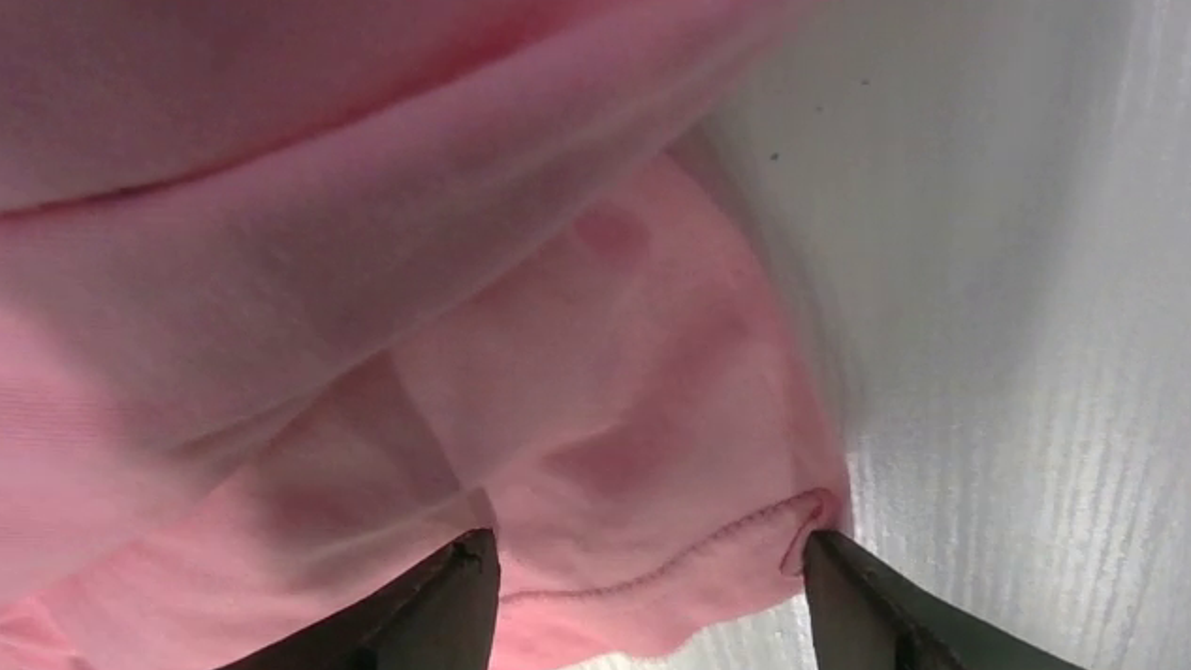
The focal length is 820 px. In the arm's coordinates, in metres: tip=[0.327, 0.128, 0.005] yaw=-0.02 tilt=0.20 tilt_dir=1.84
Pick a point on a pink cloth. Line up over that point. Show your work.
Pink cloth: pixel (305, 305)
Where the gripper would land: (650, 547)
Error right in the picture: about -0.039 m
Error up in the picture: about 0.060 m
Picture right, in the arm's axes = (cos(yaw), sin(yaw)) = (cos(-0.02), sin(-0.02)) = (1.000, -0.020)
Picture up, in the arm's axes = (-sin(yaw), cos(yaw)) = (0.020, 1.000)
Move = error right * picture right + error up * picture up = -0.039 * (1.000, -0.020) + 0.060 * (0.020, 1.000) = (-0.038, 0.061) m
New position = tip + move = (0.327, 0.128) + (-0.038, 0.061) = (0.289, 0.189) m
Length of the move = sqrt((-0.038)^2 + 0.061^2) = 0.072 m
Already lined up (within 0.02 m)? 0.072 >= 0.02, so no
